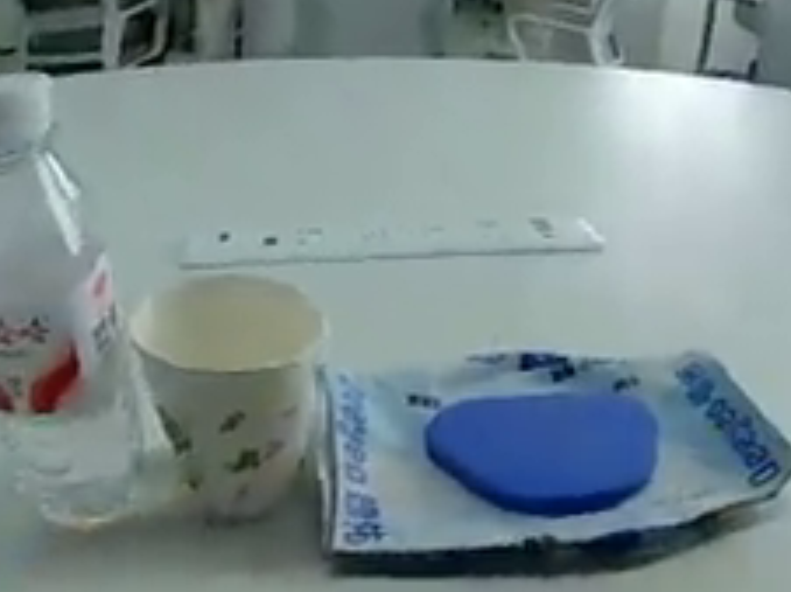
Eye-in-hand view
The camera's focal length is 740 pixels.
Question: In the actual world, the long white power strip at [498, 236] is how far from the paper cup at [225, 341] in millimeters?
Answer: 286

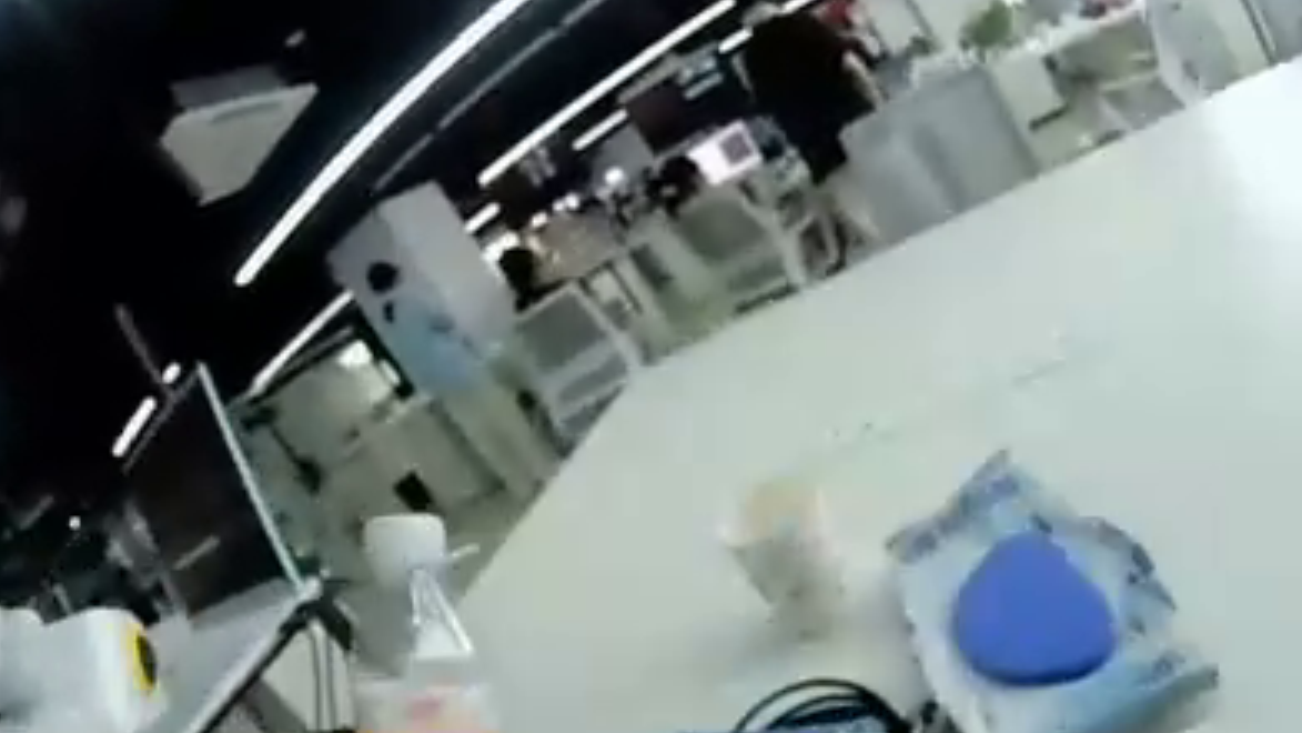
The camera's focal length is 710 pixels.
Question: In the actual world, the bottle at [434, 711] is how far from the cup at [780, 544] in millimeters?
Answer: 220

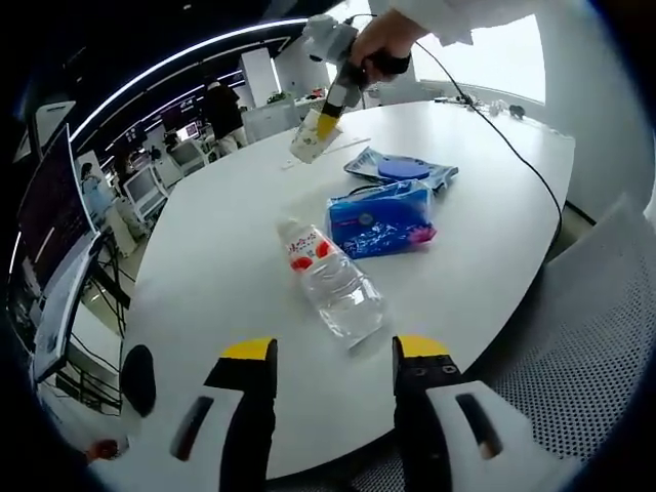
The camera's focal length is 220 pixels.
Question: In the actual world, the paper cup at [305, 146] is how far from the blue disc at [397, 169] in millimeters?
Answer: 188

